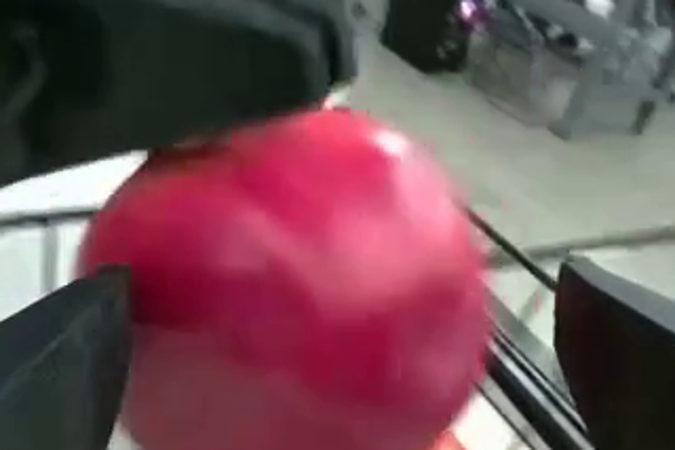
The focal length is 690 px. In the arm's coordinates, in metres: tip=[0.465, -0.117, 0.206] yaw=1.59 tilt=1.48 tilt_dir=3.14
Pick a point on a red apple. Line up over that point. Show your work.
Red apple: pixel (290, 303)
Spot straight below the gripper: (363, 302)
Gap right in the picture ≈ -0.012 m
Gap up in the picture ≈ -0.006 m
Picture right, in the arm's axes = (cos(yaw), sin(yaw)) = (cos(1.59), sin(1.59)) = (-0.019, 1.000)
Picture up, in the arm's axes = (-sin(yaw), cos(yaw)) = (-1.000, -0.019)
Move = gap right · picture right + gap up · picture up = -0.012 · (-0.019, 1.000) + (-0.006) · (-1.000, -0.019) = (0.006, -0.012) m
New position = tip + move = (0.465, -0.117) + (0.006, -0.012) = (0.471, -0.129) m
Distance to move = √(0.006² + (-0.012)²) = 0.013 m
Lined up before moving (within 0.02 m)? 0.013 < 0.02, so yes
